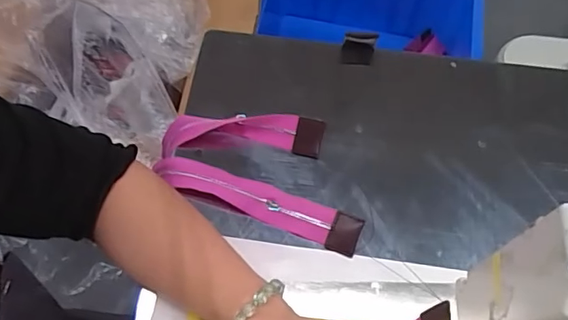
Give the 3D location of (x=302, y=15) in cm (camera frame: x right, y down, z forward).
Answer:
(3.6, -28.8, 101.9)

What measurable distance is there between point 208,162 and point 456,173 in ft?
0.777

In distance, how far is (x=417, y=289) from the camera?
42.8 centimetres

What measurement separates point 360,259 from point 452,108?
19.0cm

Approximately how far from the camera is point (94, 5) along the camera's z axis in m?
0.737

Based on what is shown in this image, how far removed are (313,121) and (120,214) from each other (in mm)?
193

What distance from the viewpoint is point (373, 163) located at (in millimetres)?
495

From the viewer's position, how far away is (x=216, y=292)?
1.185 feet

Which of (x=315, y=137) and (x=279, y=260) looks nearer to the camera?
(x=279, y=260)

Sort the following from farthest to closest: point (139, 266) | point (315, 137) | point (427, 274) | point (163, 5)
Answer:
point (163, 5), point (315, 137), point (427, 274), point (139, 266)

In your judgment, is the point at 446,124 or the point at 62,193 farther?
the point at 446,124

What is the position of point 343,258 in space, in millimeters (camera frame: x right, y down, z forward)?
(51, 85, 442)

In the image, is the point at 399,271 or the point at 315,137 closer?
the point at 399,271

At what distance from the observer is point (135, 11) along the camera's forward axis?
0.737 meters

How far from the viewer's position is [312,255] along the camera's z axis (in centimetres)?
44.3

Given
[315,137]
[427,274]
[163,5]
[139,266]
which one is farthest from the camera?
[163,5]

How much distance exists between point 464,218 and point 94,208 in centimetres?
32.7

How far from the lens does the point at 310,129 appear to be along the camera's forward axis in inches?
18.98

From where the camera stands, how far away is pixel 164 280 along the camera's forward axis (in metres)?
0.385

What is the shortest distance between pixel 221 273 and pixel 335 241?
12.0 cm

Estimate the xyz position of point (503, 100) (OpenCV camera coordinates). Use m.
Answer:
(0.224, -0.061, 0.522)

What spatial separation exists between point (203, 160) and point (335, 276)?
0.163m

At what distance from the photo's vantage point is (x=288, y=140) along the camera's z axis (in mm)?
487
